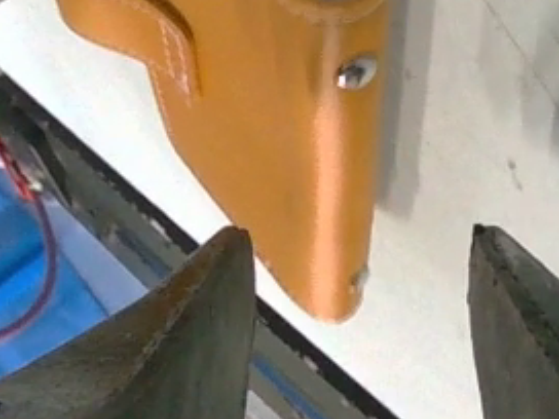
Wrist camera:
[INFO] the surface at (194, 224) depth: 36.7 centimeters
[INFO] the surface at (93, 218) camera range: 52.0 centimeters
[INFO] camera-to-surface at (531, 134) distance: 14.2 centimeters
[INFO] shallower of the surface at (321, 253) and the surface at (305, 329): the surface at (321, 253)
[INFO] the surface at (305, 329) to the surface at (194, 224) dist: 6.5 centimeters
